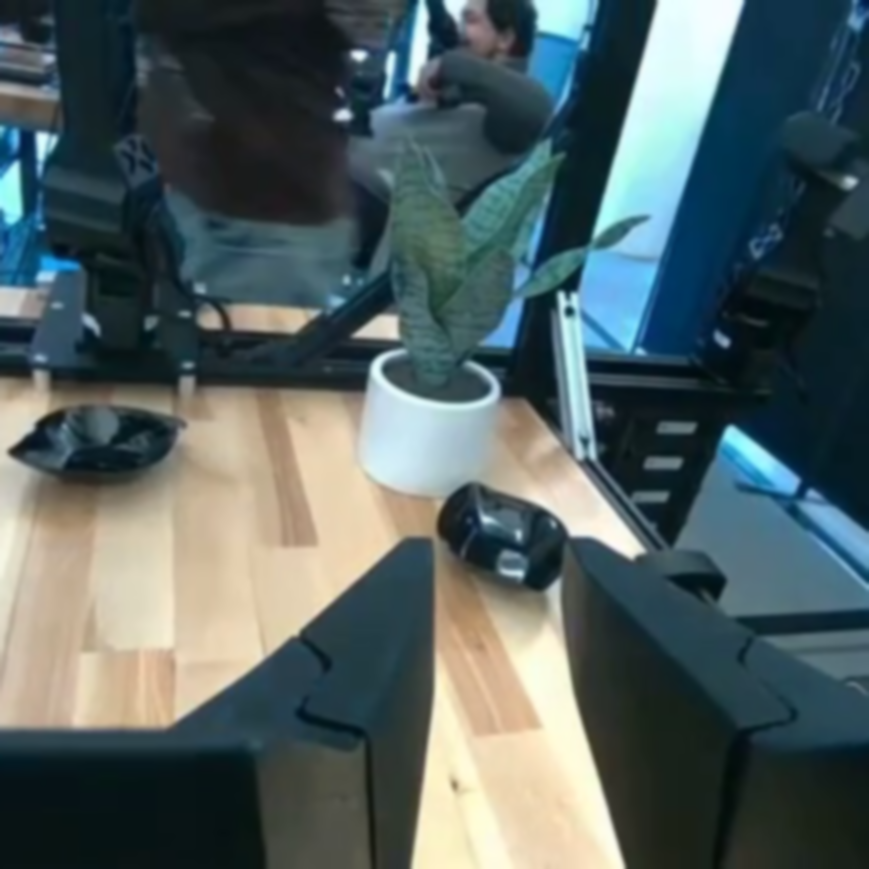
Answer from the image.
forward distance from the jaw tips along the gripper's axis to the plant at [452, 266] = 16.0 in
